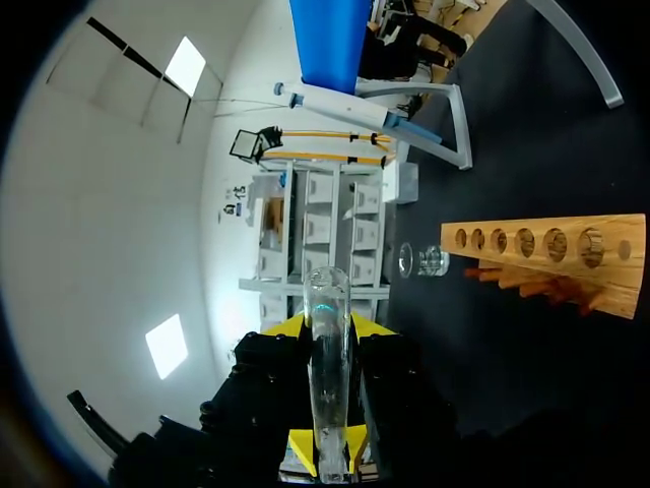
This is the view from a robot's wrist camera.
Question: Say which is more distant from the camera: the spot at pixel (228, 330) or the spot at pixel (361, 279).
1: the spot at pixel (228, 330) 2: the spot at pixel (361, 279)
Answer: 1: the spot at pixel (228, 330)

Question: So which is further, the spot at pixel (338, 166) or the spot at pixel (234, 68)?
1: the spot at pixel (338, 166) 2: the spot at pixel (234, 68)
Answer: 2: the spot at pixel (234, 68)

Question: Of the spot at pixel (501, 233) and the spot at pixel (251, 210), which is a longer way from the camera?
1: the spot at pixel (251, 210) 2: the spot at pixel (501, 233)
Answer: 1: the spot at pixel (251, 210)

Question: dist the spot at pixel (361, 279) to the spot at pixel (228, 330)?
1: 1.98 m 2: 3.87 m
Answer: 1: 1.98 m

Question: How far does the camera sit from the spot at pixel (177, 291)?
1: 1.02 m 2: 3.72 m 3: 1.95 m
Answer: 3: 1.95 m

